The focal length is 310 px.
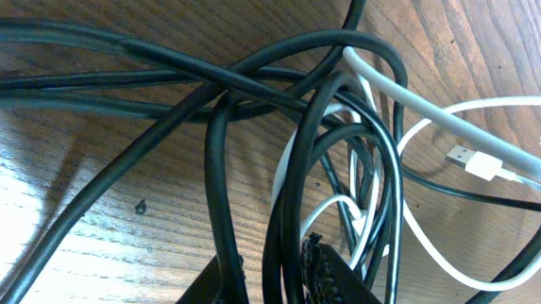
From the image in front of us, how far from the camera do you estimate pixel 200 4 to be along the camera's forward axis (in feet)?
0.32

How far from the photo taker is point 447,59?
0.17 meters

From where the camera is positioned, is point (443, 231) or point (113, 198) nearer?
point (113, 198)

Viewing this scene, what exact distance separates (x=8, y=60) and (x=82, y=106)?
0.02 meters

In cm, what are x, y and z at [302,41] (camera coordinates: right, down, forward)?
(1.1, -3.9, 10.7)

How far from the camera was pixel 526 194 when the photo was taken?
0.32 meters

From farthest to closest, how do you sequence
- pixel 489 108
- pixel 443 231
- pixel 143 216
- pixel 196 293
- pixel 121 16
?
pixel 443 231, pixel 489 108, pixel 143 216, pixel 121 16, pixel 196 293

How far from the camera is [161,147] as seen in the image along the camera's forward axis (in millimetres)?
105

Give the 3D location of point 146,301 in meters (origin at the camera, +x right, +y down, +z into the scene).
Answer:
(-0.049, 0.059, 0.121)

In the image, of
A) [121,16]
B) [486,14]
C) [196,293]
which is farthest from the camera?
[486,14]

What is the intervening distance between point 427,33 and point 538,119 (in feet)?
0.67

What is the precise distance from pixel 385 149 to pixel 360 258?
6.3 centimetres

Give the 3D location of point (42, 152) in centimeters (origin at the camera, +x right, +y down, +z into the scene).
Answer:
(-6.5, 0.0, 8.8)

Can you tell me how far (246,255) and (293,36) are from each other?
0.315 ft

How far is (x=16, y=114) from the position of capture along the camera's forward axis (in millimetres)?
83

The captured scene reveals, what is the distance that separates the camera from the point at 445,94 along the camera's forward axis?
0.18 meters

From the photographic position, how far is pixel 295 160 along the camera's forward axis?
0.08 metres

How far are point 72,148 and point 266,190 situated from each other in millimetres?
74

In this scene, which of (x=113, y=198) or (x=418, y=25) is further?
(x=418, y=25)

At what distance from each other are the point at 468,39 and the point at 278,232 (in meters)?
0.17

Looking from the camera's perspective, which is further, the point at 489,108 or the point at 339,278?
the point at 489,108

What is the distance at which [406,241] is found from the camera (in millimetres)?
212

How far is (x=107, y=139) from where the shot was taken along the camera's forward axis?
0.10 m
